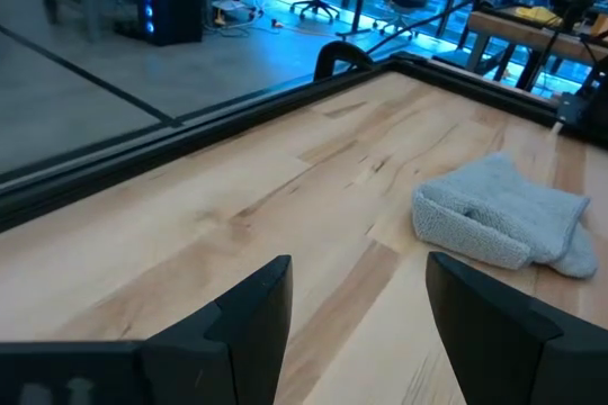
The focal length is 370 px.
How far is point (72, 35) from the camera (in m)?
2.502
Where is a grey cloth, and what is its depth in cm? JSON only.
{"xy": [499, 218], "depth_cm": 30.4}
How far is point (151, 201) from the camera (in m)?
0.294
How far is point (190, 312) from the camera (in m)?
0.222
